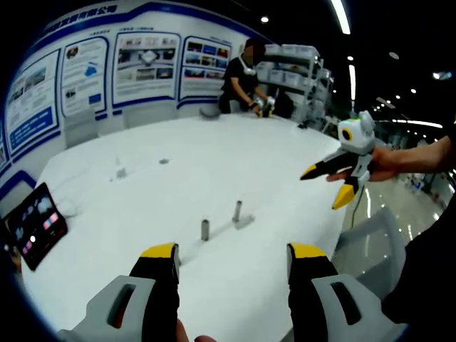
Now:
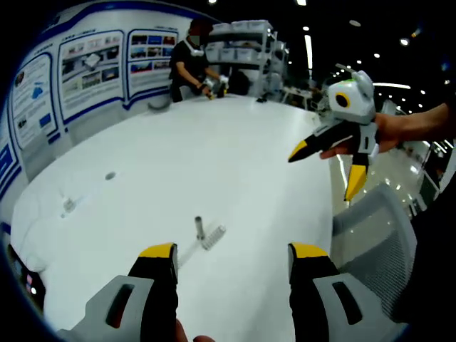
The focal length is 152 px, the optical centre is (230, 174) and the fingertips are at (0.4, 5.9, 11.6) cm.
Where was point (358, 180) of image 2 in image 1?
[344, 195]
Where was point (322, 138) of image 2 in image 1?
[329, 164]
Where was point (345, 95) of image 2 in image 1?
[348, 131]
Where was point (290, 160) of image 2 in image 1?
[301, 178]
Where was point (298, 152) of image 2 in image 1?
[309, 173]
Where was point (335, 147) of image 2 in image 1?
[340, 173]
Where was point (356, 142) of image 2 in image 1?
[353, 169]
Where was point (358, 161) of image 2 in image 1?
[348, 182]
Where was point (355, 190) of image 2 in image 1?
[340, 202]
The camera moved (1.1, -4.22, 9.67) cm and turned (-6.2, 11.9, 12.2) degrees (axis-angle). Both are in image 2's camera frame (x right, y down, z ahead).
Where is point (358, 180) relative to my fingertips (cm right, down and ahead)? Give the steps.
Same point in image 1: (344, 195)
Lens distortion: too large to triangulate
Depth by eye ≈ 12.7 cm
Right of the camera ≈ 14.7 cm
Down from the camera ≈ 0.7 cm
From the fingertips = (right, down, depth) − fingertips = (14.7, 0.7, 12.7) − (0.4, 5.9, 11.6) = (14.3, -5.2, 1.1) cm
Would the fingertips close on that exact spot? no
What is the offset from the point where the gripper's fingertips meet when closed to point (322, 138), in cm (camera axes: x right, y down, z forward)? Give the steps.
Same point in image 1: (329, 164)
Lens distortion: too large to triangulate
Depth by eye ≈ 22.4 cm
Right of the camera ≈ 16.0 cm
Down from the camera ≈ -6.3 cm
From the fingertips = (right, down, depth) − fingertips = (16.0, -6.3, 22.4) − (0.4, 5.9, 11.6) = (15.6, -12.2, 10.8) cm
Would the fingertips close on that exact spot? no
